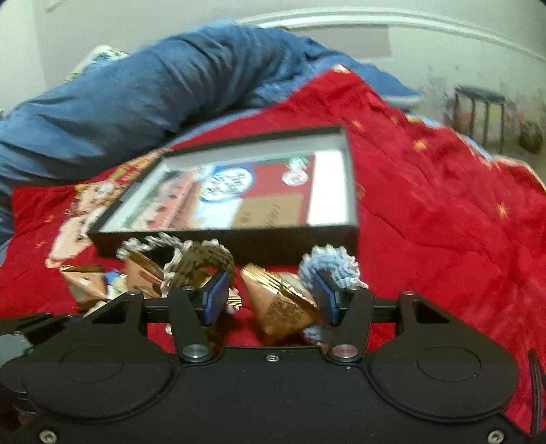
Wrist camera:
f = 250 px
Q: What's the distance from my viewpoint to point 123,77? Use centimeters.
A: approximately 48.8 cm
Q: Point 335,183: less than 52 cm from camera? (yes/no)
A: yes
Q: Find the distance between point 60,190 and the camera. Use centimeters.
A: approximately 48.0 cm
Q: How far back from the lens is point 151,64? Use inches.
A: approximately 20.1 in
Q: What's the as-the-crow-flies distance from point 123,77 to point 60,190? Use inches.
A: approximately 12.9 in
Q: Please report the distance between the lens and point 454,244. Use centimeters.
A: approximately 18.0 cm
